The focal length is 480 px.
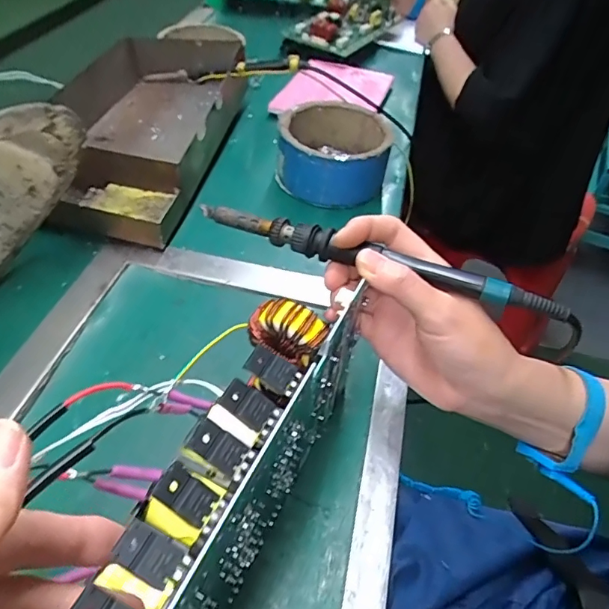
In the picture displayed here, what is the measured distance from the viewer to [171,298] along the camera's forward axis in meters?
0.422

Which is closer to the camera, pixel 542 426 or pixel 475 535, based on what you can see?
pixel 542 426

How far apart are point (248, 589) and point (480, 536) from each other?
22.3 cm

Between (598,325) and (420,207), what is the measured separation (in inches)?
38.85

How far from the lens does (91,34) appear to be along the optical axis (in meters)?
1.283

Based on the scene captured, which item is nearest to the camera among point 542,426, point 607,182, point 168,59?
point 542,426

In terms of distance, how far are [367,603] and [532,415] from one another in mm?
147

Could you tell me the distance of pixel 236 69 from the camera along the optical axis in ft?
1.837

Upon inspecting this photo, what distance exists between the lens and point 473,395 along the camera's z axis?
0.280 meters

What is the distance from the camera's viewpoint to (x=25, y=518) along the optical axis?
156 millimetres

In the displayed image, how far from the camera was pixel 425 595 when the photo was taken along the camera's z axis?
368 mm

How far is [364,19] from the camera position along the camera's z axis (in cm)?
80.8

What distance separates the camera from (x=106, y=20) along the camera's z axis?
126.9cm

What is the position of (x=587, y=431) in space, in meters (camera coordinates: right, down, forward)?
(0.178, 0.080, 0.301)

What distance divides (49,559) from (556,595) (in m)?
0.340

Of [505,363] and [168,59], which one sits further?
[168,59]

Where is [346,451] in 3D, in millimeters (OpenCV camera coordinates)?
(30, 104, 339)

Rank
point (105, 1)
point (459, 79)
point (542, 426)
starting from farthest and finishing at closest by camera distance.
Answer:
point (105, 1), point (459, 79), point (542, 426)

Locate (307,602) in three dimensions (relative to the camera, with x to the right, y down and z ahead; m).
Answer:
(0.002, 0.172, 0.275)

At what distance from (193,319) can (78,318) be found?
93mm

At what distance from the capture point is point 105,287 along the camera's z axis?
0.421m

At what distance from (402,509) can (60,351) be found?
0.313m

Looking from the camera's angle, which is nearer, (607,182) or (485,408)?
(485,408)
